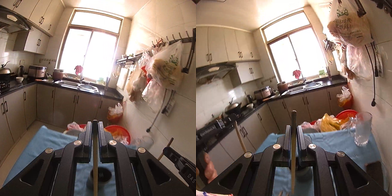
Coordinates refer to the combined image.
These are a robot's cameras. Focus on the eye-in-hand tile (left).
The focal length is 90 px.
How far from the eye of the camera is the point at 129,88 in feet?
3.510

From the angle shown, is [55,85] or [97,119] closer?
[55,85]

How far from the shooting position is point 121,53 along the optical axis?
5.793ft

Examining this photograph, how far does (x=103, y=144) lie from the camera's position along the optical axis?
81 millimetres

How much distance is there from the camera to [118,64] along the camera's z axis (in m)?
1.690

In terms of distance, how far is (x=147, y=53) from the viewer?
678 millimetres

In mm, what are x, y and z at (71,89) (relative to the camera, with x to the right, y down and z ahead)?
(-409, -129, 1371)

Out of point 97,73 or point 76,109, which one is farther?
point 97,73

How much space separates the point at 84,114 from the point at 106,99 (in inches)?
17.39

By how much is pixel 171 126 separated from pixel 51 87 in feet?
5.125

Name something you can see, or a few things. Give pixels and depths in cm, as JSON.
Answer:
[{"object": "dark cup", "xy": [101, 175], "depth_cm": 25.2}]

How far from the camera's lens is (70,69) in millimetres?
1915

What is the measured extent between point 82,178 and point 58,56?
206.3 cm

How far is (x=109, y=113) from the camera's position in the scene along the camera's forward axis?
1.292 m

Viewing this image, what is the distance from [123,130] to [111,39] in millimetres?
1853

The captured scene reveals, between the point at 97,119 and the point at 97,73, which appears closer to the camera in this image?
the point at 97,119

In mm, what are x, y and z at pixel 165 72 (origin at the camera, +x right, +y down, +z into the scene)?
(394, -153, 423)

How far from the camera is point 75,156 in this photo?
67 mm
